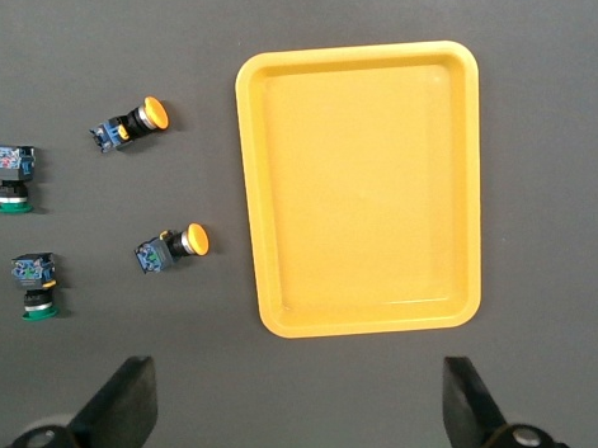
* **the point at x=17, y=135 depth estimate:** 59.1 centimeters
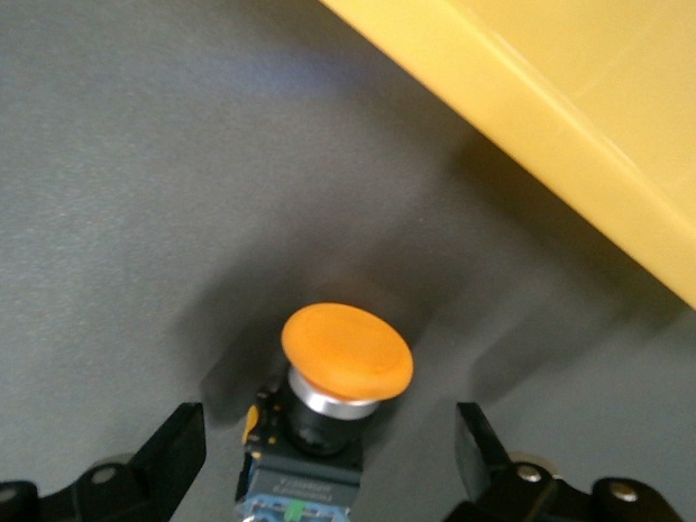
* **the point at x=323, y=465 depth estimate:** 12.5 centimeters
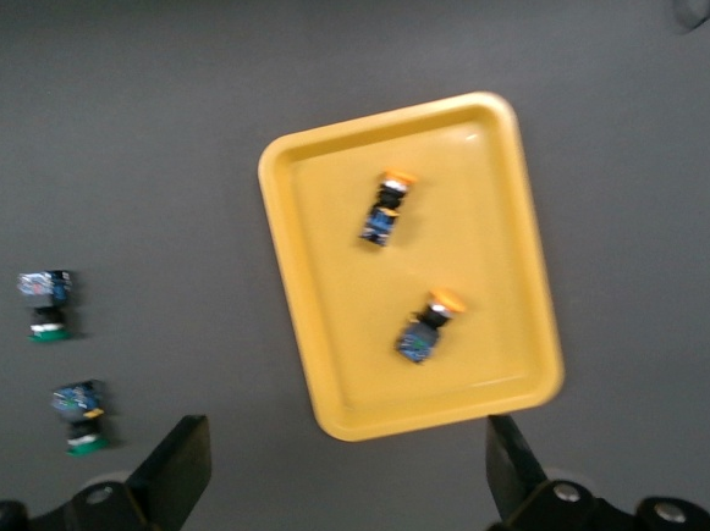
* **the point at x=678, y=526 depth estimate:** 8.9 centimeters
